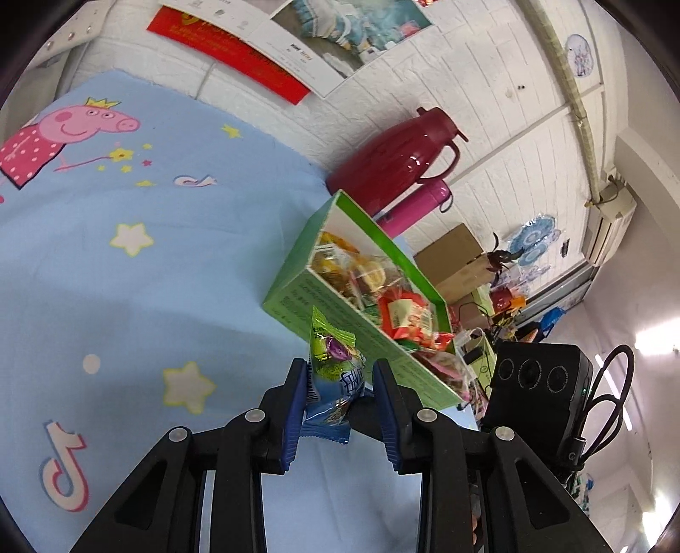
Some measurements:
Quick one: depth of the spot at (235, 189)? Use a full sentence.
By my estimate, the spot at (235, 189) is 0.296 m from the camera.

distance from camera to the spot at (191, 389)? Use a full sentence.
From the viewpoint of this photo, the spot at (191, 389) is 0.154 m away.

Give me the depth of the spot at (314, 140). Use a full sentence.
The picture puts the spot at (314, 140) at a depth of 0.493 m.

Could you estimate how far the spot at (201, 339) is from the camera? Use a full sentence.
Seen from the camera, the spot at (201, 339) lies at a depth of 0.179 m.

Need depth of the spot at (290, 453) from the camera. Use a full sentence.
The z-distance from the camera to the spot at (290, 453) is 0.072 m.

